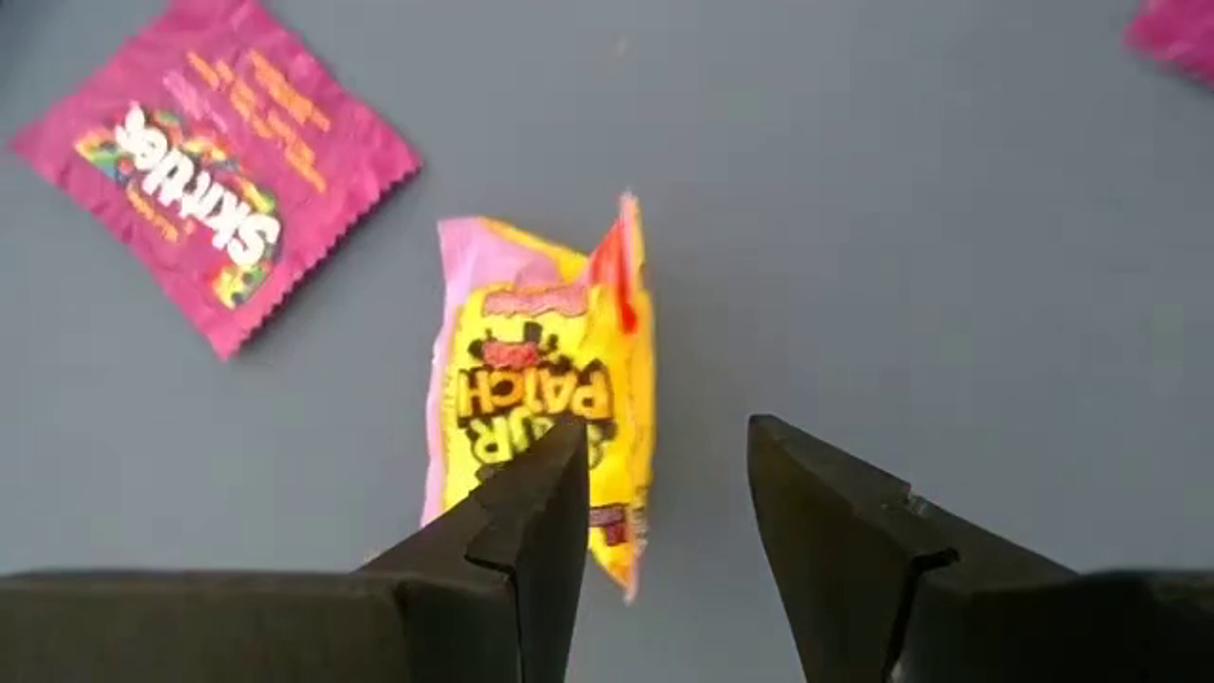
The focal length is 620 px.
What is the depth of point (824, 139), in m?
0.148
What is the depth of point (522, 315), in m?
0.126
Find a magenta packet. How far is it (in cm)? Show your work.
Position in the image: (213, 145)
Edge pixels: (125, 242), (312, 56)
Size in the image = sqrt((312 - 125)**2 + (242 - 56)**2) = 264 px
Actual size ~ 7.0 cm
Depth = focal length * actual size / size in the image = 620 * 7.0 / 264 = 16.4 cm
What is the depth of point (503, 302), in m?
0.129
